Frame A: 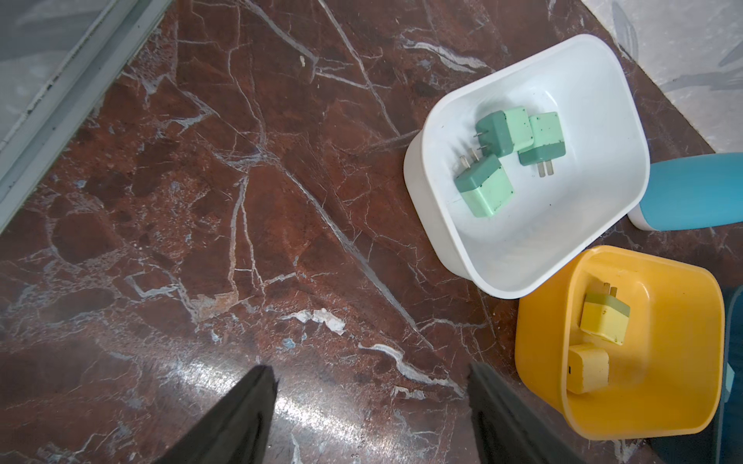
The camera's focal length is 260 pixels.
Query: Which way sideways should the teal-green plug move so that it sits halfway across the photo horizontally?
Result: Left
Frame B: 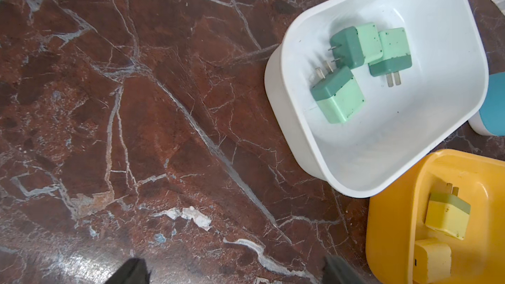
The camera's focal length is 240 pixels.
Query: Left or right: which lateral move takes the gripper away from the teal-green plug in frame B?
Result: Left
